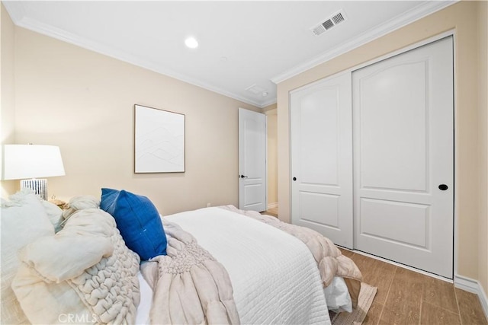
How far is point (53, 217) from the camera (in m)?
0.979
